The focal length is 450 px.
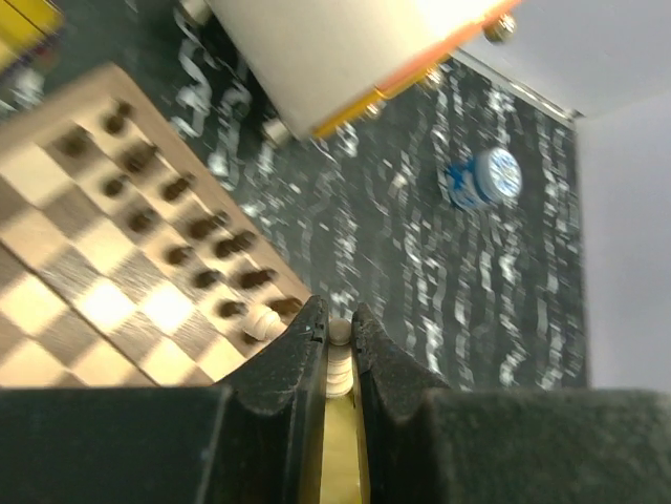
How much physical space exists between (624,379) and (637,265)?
0.194 meters

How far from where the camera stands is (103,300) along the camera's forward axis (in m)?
0.314

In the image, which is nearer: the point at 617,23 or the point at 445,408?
the point at 445,408

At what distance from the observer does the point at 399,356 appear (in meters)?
0.095

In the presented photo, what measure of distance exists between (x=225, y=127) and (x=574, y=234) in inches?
25.41

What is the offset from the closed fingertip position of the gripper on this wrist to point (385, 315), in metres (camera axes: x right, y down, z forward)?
(0.054, 0.051, 0.351)

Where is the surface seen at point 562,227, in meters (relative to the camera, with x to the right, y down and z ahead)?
(0.390, -0.042, 0.766)

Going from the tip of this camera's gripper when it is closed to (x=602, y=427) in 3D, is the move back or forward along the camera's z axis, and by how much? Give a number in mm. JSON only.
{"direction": "back", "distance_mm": 118}

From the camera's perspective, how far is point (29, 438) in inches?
1.24

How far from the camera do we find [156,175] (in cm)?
34.8

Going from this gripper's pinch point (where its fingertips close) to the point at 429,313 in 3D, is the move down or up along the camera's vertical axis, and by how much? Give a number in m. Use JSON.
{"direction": "down", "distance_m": 0.054}

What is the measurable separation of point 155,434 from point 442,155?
1.987ft

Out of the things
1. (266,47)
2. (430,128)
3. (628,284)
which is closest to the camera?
(266,47)

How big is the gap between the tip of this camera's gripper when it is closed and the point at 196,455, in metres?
0.119

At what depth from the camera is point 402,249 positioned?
0.529m

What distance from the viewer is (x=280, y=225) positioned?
0.436 meters

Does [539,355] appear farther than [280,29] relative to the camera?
Yes

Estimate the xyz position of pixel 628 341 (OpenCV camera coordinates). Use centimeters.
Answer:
(49.2, 15.0, 74.1)

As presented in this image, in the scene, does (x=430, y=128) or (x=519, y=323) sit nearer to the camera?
(x=430, y=128)

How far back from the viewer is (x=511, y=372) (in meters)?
0.626

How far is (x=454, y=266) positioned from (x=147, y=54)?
414 millimetres

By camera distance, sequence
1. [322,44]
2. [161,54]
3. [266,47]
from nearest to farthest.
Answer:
[322,44] → [266,47] → [161,54]

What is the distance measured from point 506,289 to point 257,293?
40.8cm

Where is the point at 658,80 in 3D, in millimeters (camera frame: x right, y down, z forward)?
(539, -285, 735)

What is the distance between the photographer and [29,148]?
301 millimetres

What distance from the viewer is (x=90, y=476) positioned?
1.17 inches

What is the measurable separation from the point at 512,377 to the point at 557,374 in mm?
124
